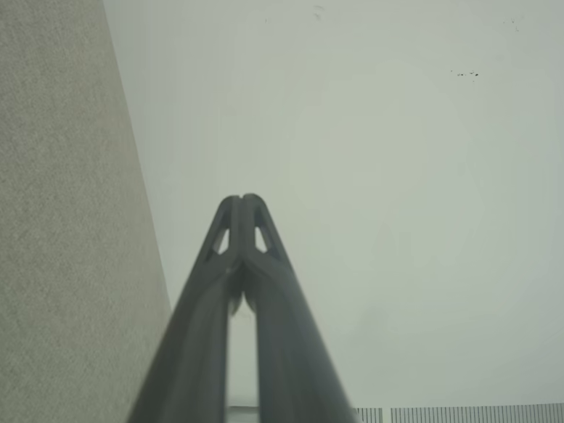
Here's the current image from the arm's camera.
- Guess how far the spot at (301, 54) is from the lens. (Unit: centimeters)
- ~55.5 cm
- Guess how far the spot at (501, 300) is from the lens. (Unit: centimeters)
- ~88.6 cm
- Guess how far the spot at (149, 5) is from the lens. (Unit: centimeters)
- ~49.0 cm
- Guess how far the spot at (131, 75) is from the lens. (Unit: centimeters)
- ~55.0 cm
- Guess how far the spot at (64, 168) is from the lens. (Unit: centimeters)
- ~24.4 cm
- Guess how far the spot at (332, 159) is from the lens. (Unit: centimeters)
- ~68.0 cm
